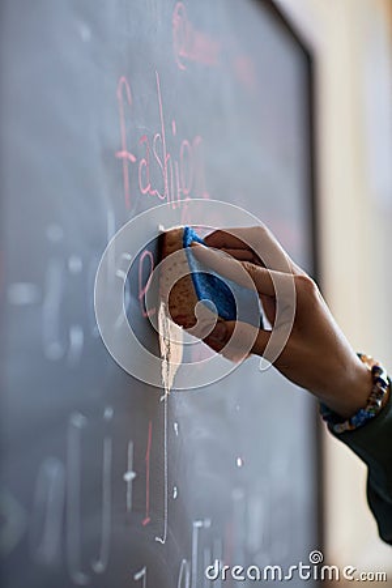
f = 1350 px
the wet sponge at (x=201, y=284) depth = 34.3 inches
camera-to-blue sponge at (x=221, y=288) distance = 34.8 inches
